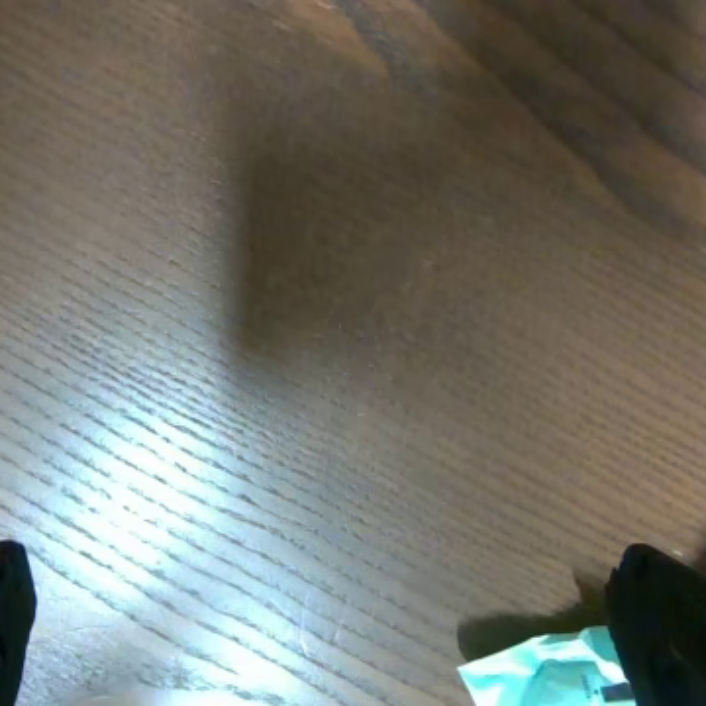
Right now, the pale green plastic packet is 0.139 m from the gripper tips.
